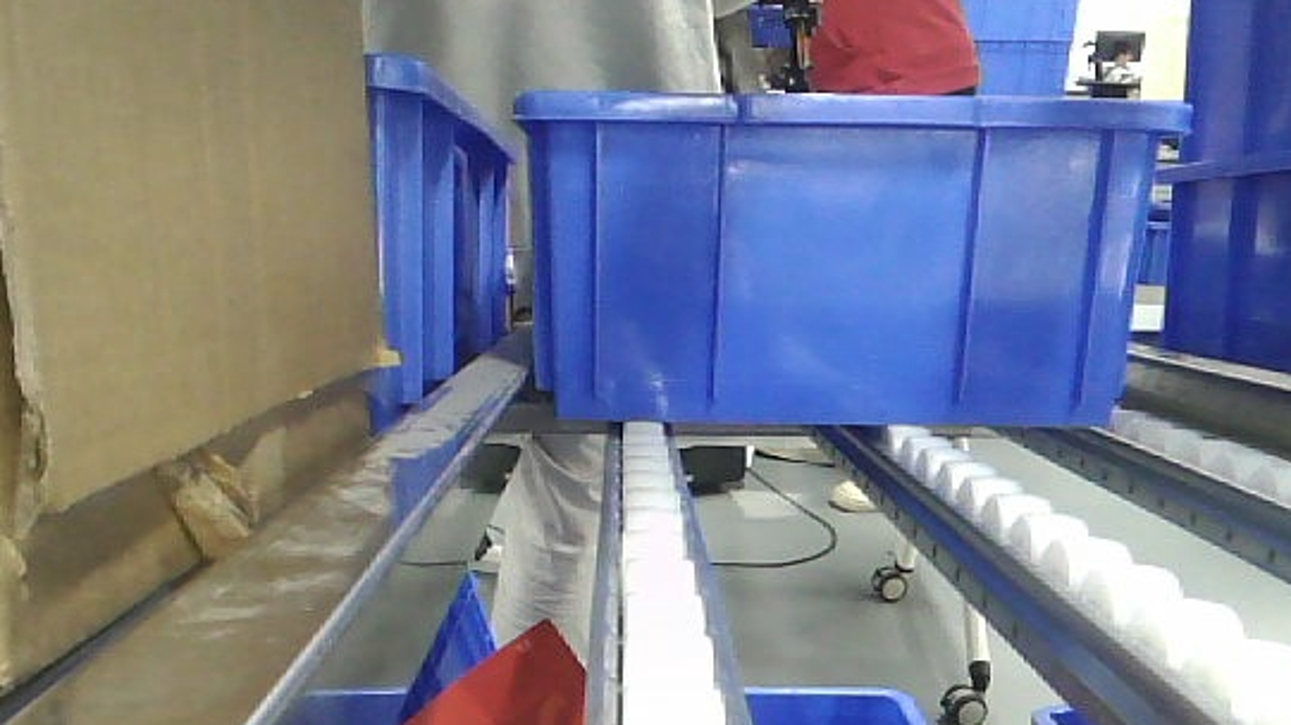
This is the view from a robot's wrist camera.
Prompt: I need the width of the blue bin. (in m) Roughly is fine. Digits only.
Response: 0.17

Prompt: What would the blue bin measure tip to tip? (in m) Roughly is fine. Digits only.
Response: 0.33

